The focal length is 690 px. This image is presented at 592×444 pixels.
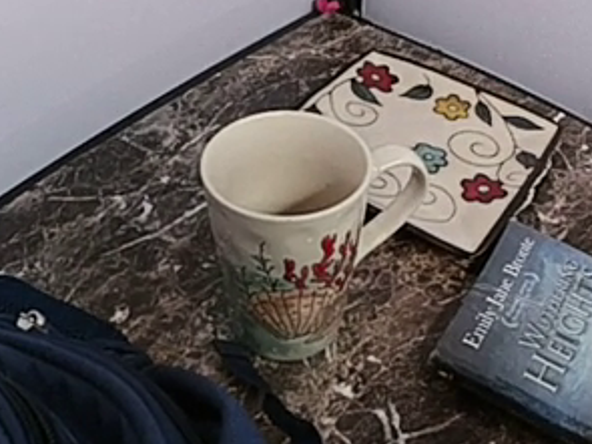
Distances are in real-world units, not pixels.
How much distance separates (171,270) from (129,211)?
7.6 cm

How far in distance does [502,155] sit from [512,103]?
0.242 feet

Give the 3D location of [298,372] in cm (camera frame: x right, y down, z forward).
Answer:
(0.2, 9.6, 43.6)

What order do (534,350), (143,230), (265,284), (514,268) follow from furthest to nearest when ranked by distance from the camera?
(143,230)
(514,268)
(534,350)
(265,284)

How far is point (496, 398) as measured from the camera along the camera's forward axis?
0.406 meters

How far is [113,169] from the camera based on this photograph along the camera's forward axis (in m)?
0.583

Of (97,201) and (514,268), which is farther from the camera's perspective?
(97,201)

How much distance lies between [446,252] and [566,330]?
0.375 ft

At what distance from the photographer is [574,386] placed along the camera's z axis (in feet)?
1.328

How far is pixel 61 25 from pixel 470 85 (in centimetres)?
37.9

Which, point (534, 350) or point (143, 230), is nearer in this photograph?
point (534, 350)

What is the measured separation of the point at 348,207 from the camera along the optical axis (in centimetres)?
35.0

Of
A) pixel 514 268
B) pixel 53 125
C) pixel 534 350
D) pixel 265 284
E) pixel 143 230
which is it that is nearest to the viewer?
pixel 265 284

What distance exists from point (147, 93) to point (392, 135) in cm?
24.7

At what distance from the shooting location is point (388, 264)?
0.505 m

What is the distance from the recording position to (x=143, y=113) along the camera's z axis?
0.666 meters

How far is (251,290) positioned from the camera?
15.36 inches

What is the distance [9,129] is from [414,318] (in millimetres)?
370

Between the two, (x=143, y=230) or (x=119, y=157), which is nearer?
(x=143, y=230)

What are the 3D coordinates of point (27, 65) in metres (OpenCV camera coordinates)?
(-0.223, -0.138, 0.545)

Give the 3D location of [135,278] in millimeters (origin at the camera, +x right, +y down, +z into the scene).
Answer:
(-117, 41, 493)

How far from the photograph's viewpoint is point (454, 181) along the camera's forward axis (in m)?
0.559

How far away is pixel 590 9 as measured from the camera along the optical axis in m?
0.648
